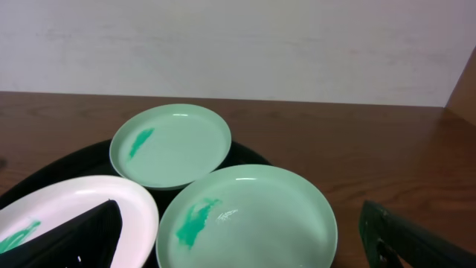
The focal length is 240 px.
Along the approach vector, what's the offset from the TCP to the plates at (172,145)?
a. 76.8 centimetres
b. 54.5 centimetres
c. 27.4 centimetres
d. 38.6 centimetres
c
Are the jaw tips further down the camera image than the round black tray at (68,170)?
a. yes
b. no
a
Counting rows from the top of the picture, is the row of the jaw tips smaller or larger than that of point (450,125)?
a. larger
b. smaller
a
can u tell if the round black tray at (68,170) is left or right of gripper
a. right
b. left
b
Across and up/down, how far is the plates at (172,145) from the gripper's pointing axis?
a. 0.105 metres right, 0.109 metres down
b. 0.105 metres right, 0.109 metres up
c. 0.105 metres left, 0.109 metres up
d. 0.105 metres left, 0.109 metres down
d
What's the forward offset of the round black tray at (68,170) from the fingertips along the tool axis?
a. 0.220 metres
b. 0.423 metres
a
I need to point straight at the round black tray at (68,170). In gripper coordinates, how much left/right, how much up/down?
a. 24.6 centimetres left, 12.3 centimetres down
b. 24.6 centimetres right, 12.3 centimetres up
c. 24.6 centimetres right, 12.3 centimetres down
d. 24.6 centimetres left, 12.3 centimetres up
a
